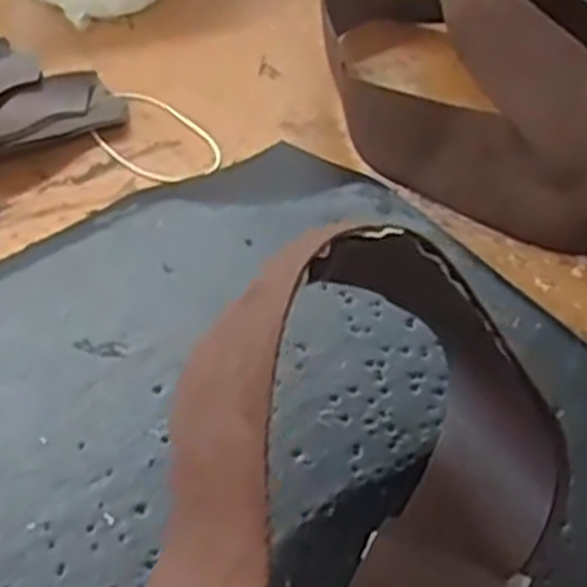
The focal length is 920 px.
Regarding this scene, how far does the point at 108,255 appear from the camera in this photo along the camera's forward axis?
16.65 inches

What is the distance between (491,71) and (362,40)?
0.414 ft

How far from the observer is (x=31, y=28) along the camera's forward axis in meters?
0.570

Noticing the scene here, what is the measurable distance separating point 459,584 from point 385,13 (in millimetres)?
378

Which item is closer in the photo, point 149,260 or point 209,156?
point 149,260

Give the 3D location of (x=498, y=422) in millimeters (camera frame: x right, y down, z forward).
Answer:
(73, 46, 329)

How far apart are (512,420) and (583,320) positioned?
13.2cm

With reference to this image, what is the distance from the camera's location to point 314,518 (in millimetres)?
346

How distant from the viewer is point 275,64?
56.8 cm

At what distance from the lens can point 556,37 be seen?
44.7 centimetres

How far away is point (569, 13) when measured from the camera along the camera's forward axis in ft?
1.695

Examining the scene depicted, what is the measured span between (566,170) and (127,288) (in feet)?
0.711

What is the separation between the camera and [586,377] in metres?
0.392

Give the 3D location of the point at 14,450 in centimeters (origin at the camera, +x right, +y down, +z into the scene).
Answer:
(-10.8, 6.0, 35.7)

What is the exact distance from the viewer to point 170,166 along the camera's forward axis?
1.645 feet

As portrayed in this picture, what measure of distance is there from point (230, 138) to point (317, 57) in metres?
0.088

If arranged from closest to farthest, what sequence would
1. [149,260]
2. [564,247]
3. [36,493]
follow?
[36,493] < [149,260] < [564,247]

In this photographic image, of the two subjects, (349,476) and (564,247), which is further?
(564,247)

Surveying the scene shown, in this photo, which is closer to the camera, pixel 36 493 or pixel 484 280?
pixel 36 493

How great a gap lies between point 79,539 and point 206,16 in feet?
1.249

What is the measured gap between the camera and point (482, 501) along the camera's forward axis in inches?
13.07

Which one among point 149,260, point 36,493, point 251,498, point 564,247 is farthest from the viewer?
point 564,247

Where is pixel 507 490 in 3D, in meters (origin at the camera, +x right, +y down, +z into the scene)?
(0.076, 0.070, 0.329)
